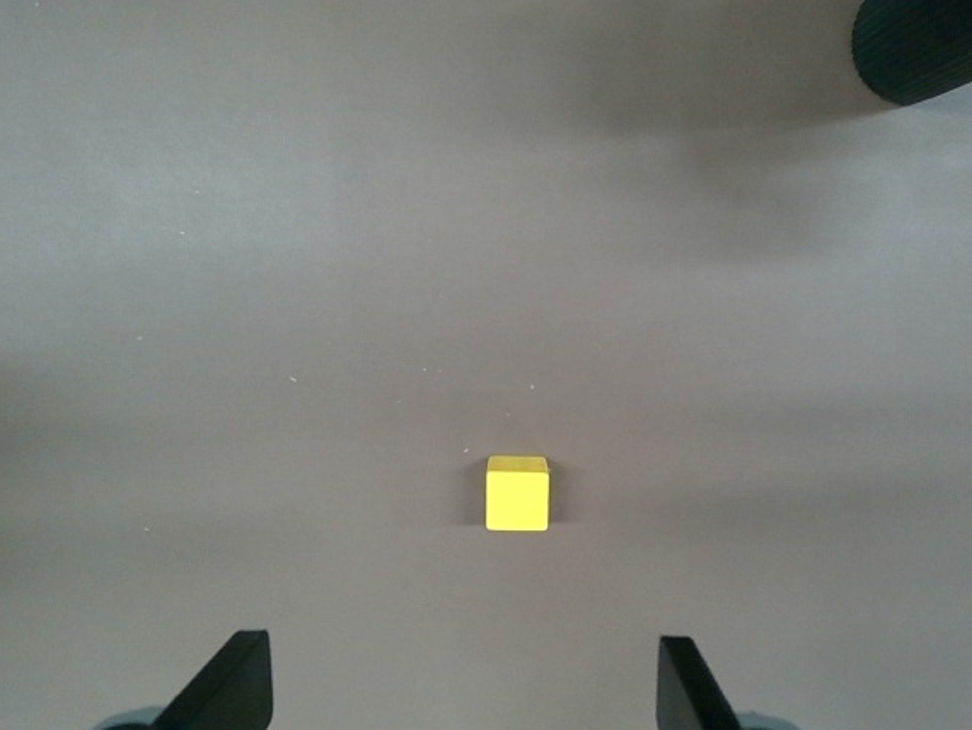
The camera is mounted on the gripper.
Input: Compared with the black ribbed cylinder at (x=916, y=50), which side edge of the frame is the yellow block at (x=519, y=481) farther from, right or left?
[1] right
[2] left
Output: [1]
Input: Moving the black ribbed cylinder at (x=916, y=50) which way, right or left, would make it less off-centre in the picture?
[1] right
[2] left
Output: [2]
